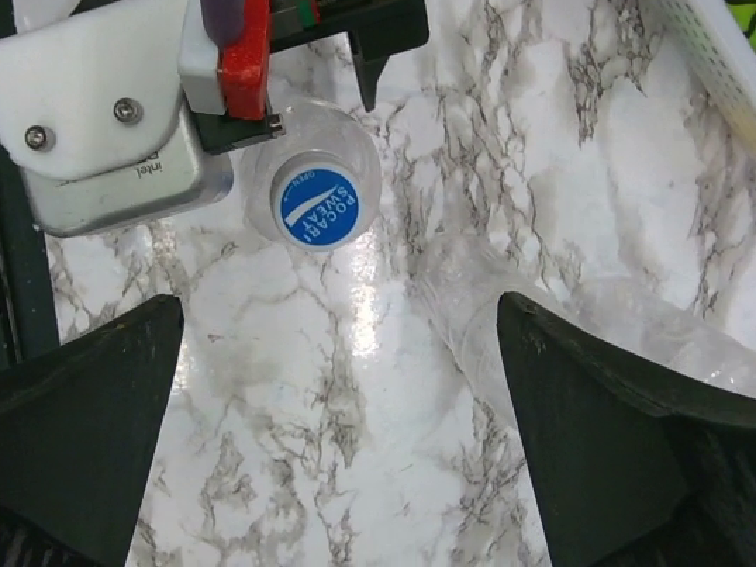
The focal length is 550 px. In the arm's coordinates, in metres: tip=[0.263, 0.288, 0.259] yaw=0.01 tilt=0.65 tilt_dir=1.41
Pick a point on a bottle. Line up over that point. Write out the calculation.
Bottle: at (310, 180)
Going straight down, the gripper lands at: (306, 179)
Error right in the image ≈ -0.006 m
Error up in the image ≈ 0.030 m
Image right, in the arm's axes = (cos(yaw), sin(yaw)) = (cos(0.01), sin(0.01)) = (1.000, 0.010)
Image up, in the arm's axes = (-sin(yaw), cos(yaw)) = (-0.010, 1.000)
Move = error right * image right + error up * image up = -0.006 * (1.000, 0.010) + 0.030 * (-0.010, 1.000) = (-0.006, 0.030) m
New position = tip + move = (0.263, 0.288) + (-0.006, 0.030) = (0.257, 0.318) m
Distance to move = sqrt((-0.006)^2 + 0.030^2) = 0.031 m
Lined up already (within 0.02 m)? 0.031 >= 0.02, so no
